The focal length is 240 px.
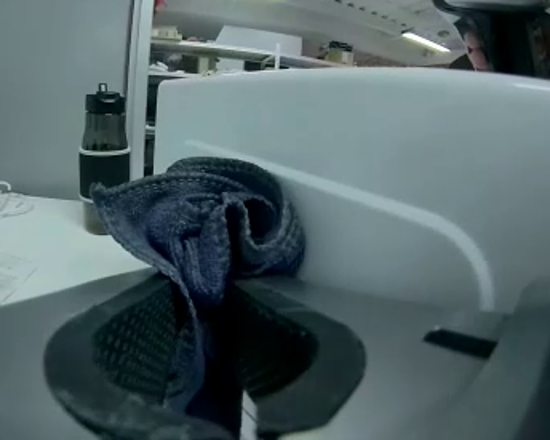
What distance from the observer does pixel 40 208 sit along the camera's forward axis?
362mm

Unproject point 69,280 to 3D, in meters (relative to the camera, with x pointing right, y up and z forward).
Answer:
(-0.260, -0.101, 0.254)

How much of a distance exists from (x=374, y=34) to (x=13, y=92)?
16.597ft

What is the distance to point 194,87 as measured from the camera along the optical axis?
130 mm

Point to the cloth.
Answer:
(216, 212)

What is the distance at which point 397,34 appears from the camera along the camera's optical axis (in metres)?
3.511

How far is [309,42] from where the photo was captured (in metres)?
3.389

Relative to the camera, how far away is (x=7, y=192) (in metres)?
0.355

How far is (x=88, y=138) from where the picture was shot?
294 mm

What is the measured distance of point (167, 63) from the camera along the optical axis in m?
2.796

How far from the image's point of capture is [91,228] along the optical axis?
0.354 m

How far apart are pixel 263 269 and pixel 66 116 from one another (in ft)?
2.022

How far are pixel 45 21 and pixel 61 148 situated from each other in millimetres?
331

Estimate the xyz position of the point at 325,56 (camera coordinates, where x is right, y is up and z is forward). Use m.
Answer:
(0.927, 2.413, 3.286)

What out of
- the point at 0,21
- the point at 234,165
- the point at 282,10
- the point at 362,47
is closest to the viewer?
the point at 234,165

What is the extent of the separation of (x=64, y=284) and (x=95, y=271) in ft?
0.157

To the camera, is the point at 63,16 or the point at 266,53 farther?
the point at 266,53

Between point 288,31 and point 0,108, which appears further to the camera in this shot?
point 288,31
